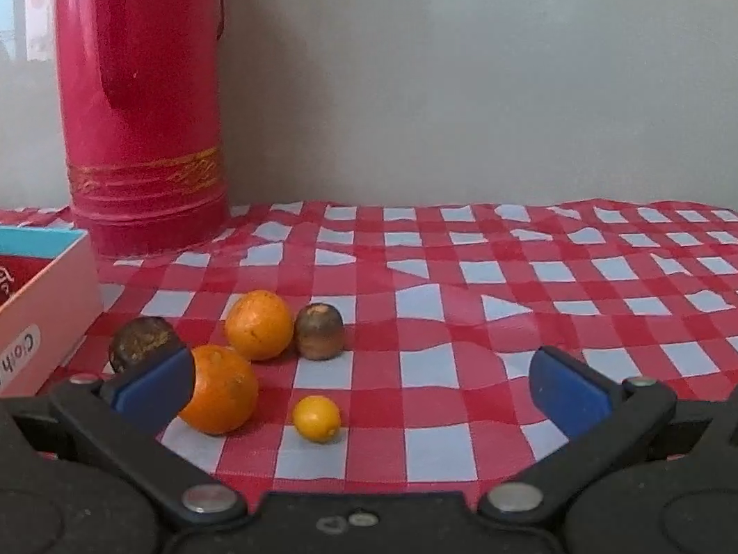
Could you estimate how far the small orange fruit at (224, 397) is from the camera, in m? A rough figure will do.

The depth is 0.21 m.

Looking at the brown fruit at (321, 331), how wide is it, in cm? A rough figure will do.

Around 3 cm across.

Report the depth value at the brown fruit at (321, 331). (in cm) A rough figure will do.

Its depth is about 27 cm.

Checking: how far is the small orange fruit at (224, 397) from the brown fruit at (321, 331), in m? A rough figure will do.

Somewhere around 0.07 m.

